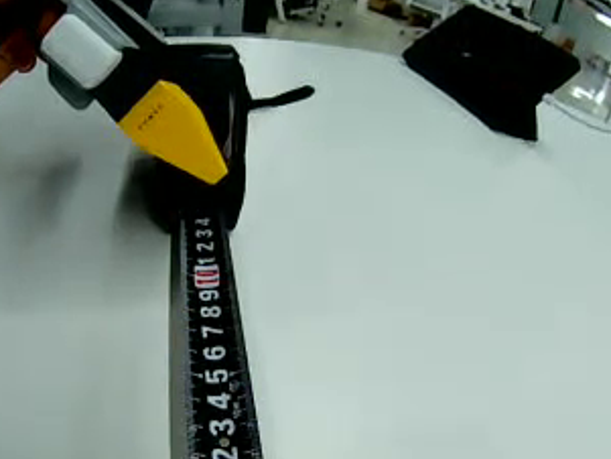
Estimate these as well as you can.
the numbered blade at (x=212, y=354) range from camera: 13.9 cm
depth offset the point at (x=201, y=3) relative to the point at (x=218, y=382): 87.9 cm
est. distance the point at (x=218, y=382) to the numbered blade at (x=212, y=354): 1.2 cm
